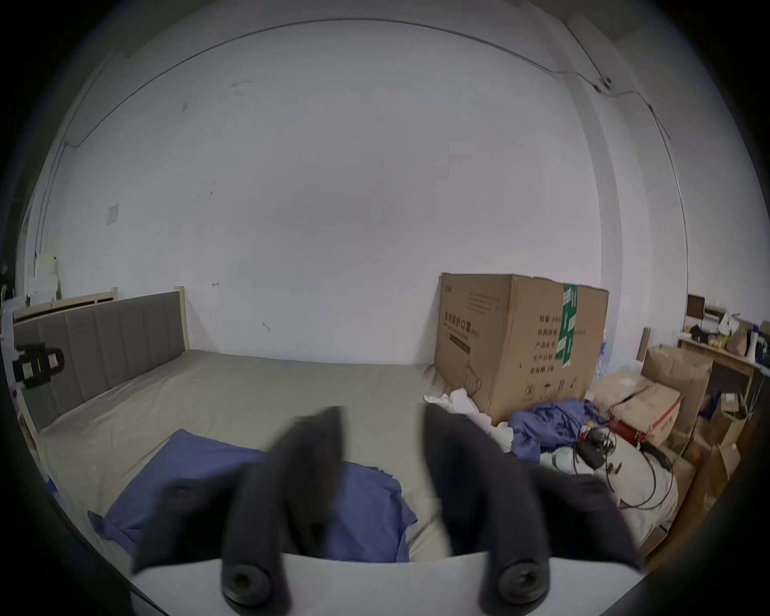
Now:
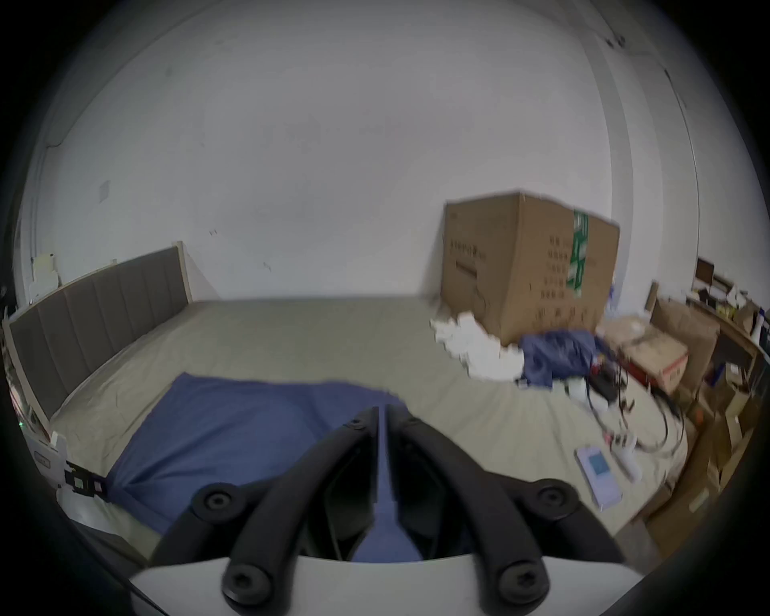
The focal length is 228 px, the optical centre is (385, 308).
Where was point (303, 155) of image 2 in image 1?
[308, 220]
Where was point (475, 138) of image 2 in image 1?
[472, 209]
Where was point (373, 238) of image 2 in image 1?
[371, 307]
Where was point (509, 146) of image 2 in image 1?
[503, 215]
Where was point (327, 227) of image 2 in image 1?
[327, 294]
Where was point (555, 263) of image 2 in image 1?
[545, 339]
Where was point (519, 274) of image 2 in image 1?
[510, 355]
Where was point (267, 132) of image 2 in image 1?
[274, 191]
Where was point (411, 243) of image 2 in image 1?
[407, 313]
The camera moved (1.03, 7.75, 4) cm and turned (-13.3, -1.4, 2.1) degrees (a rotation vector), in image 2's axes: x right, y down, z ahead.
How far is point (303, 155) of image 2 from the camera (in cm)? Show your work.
Match in image 1: (308, 220)
Lens distortion: too large to triangulate
Depth ≈ 90.1 cm
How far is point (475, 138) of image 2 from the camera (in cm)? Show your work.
Match in image 1: (472, 209)
Lens distortion: too large to triangulate
Depth ≈ 90.6 cm
